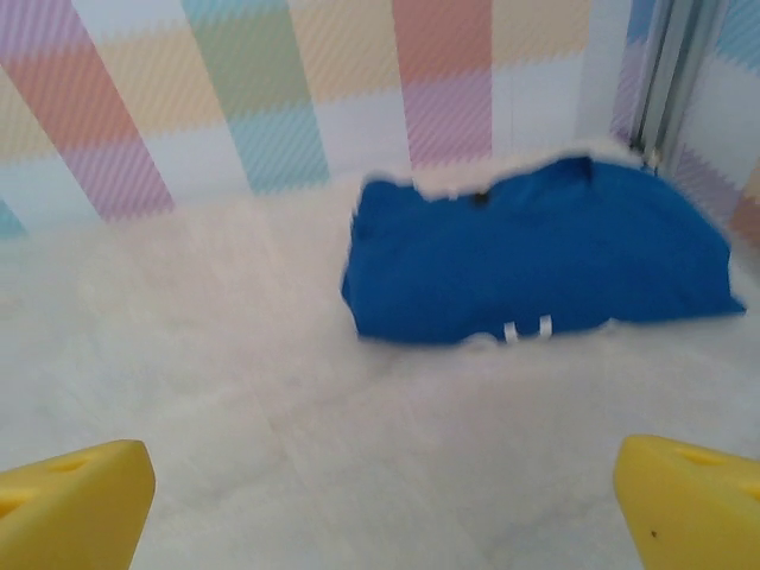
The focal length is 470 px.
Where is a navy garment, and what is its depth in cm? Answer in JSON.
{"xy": [582, 242], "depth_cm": 30.1}
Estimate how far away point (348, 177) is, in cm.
49.5
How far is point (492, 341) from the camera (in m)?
0.30
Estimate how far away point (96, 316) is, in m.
0.39
